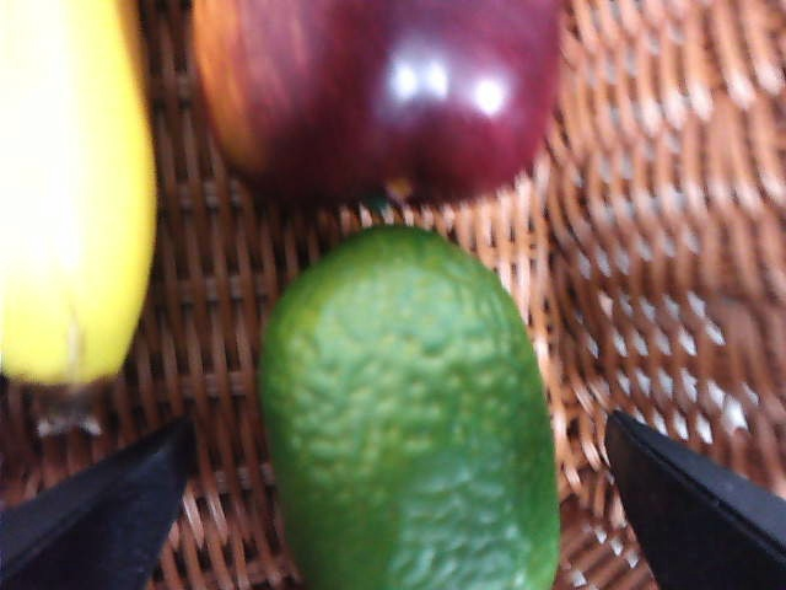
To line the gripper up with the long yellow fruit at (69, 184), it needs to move 5.4 centimeters to the left.
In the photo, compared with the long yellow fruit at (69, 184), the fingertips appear lower.
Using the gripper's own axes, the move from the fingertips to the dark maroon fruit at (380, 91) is 0.4 centimeters to the left, 7.0 centimeters up and 1.7 centimeters back.
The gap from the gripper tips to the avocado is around 3.5 centimeters.
